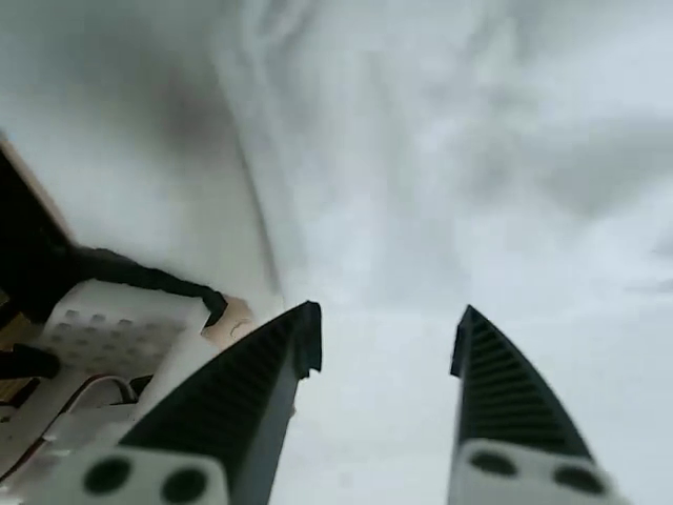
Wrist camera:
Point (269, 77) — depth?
~14.5 cm
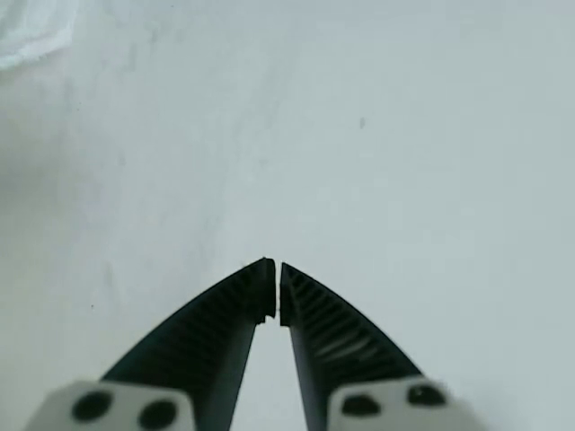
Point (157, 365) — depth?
~8.6 cm
